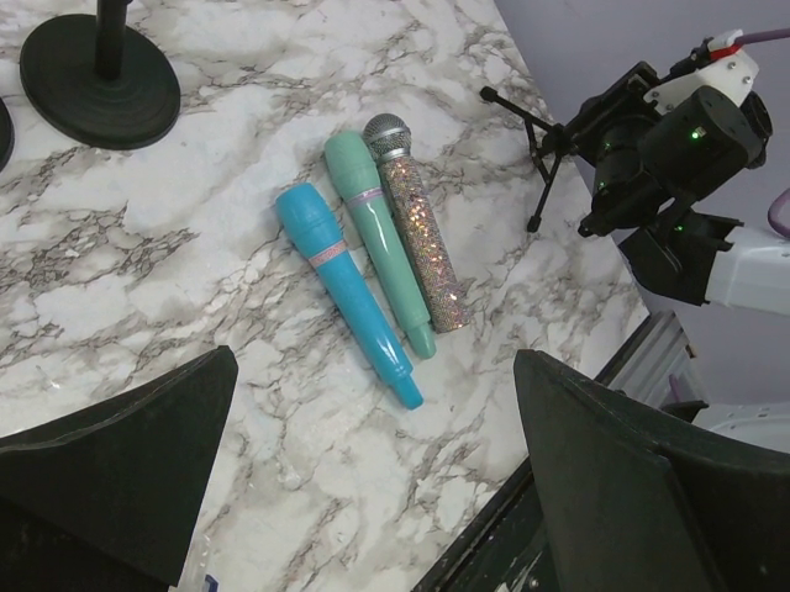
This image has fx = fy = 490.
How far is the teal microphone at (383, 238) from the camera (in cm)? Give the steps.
Actual span ~ 23.2 cm
Endpoints: (336, 135), (435, 350)
Span in pixels = sqrt((435 - 336)**2 + (350 - 135)**2) = 237 px
Depth = focal length * actual span / span in pixels = 490 * 23.2 / 237 = 48.0 cm
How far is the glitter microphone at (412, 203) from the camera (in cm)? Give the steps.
Actual span ~ 23.0 cm
Endpoints: (379, 114), (458, 327)
Span in pixels = sqrt((458 - 379)**2 + (327 - 114)**2) = 227 px
Depth = focal length * actual span / span in pixels = 490 * 23.0 / 227 = 49.6 cm
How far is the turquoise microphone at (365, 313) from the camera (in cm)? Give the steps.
Actual span ~ 23.4 cm
Endpoints: (288, 190), (421, 403)
Span in pixels = sqrt((421 - 288)**2 + (403 - 190)**2) = 251 px
Depth = focal length * actual span / span in pixels = 490 * 23.4 / 251 = 45.7 cm
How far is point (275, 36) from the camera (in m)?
0.487
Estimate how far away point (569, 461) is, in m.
0.104
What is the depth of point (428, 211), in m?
0.497
